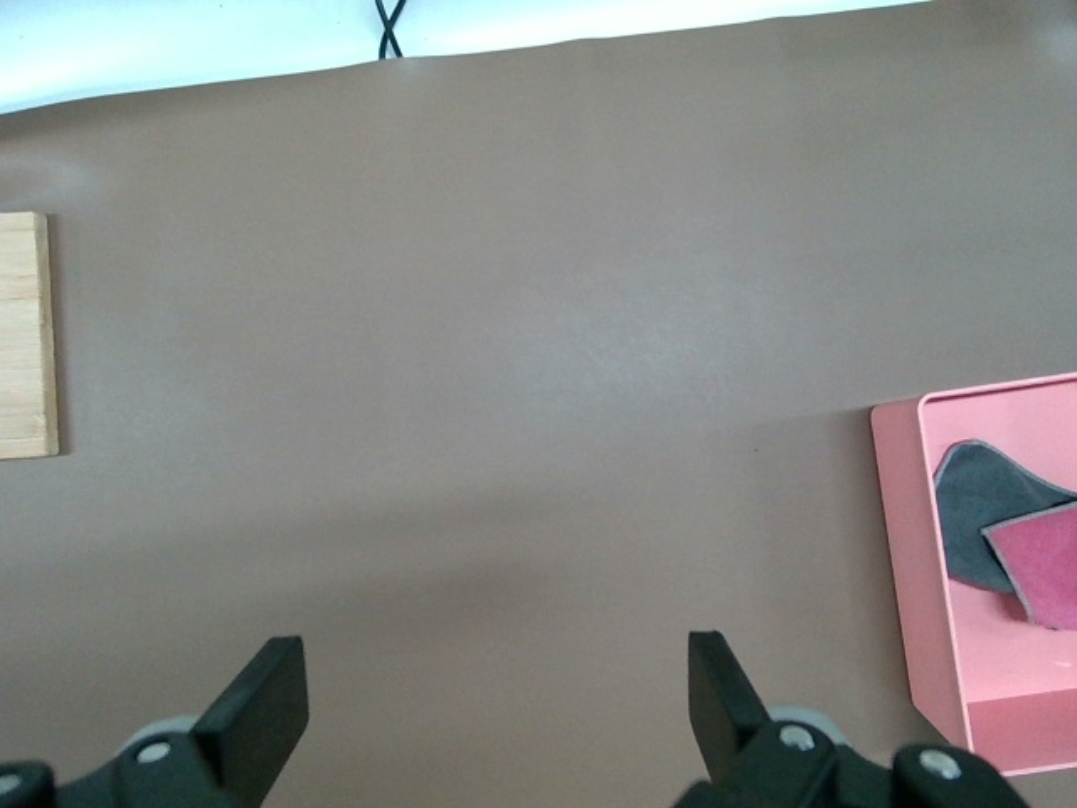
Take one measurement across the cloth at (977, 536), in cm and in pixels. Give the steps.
True span ≈ 12.8 cm
Endpoints: (954, 578), (1018, 465)
Span in the image = √((1018 - 954)² + (578 - 465)²) = 130 px
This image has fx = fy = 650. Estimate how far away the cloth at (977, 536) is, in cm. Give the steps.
Depth = focal length · true span / span in the image = 650 · 12.8 / 130 = 64.0 cm
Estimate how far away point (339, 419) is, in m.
0.642
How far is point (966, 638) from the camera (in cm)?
63.1
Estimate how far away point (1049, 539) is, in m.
0.601
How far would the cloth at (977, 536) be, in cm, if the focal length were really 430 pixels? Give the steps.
Depth = focal length · true span / span in the image = 430 · 12.8 / 130 = 42.3 cm
